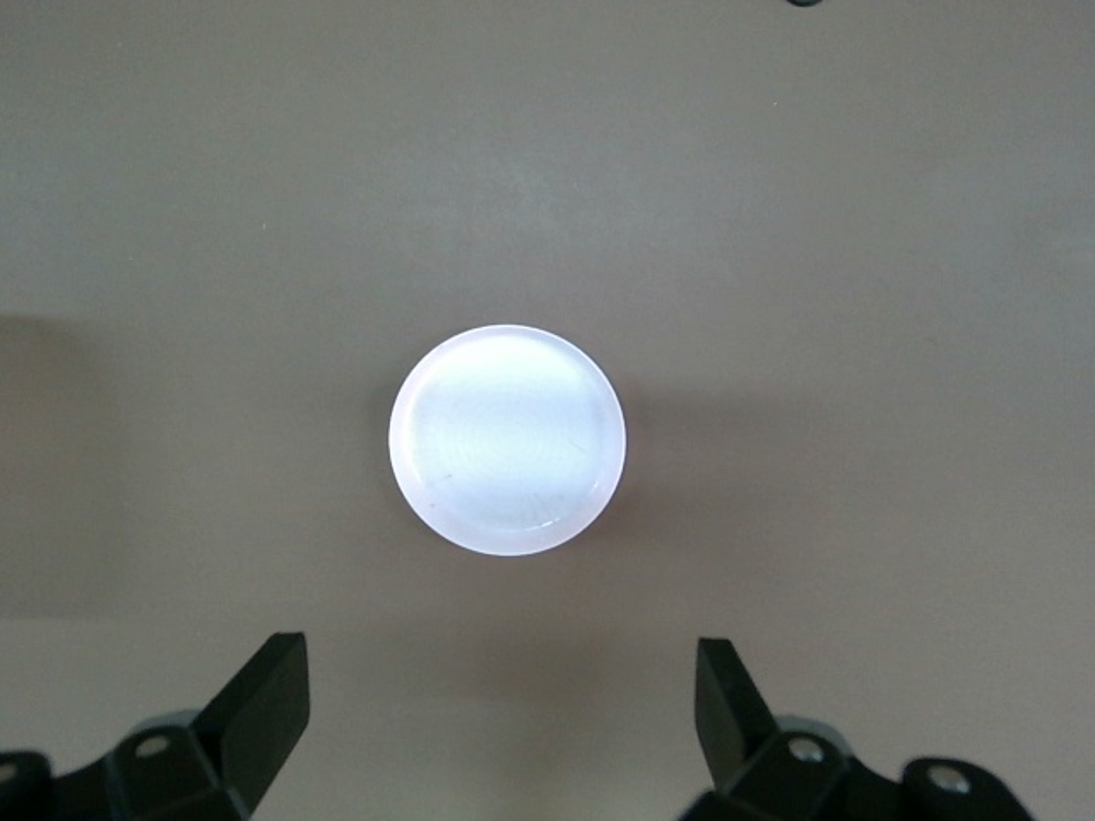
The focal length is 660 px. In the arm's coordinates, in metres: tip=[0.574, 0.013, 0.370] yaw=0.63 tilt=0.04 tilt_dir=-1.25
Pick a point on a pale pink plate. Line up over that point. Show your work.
Pale pink plate: at (507, 438)
Going straight down, the gripper lands at: (538, 418)
Gap right in the image ≈ -0.026 m
Gap up in the image ≈ -0.017 m
Image right, in the arm's axes = (cos(yaw), sin(yaw)) = (cos(0.63), sin(0.63)) = (0.808, 0.589)
Image up, in the arm's axes = (-sin(yaw), cos(yaw)) = (-0.589, 0.808)
Move = gap right × image right + gap up × image up = -0.026 × (0.808, 0.589) + (-0.017) × (-0.589, 0.808) = (-0.011, -0.029) m
New position = tip + move = (0.574, 0.013) + (-0.011, -0.029) = (0.563, -0.016) m
Distance to move = √((-0.011)² + (-0.029)²) = 0.031 m
Lined up before the move (within 0.02 m)? 0.031 ≥ 0.02, so no
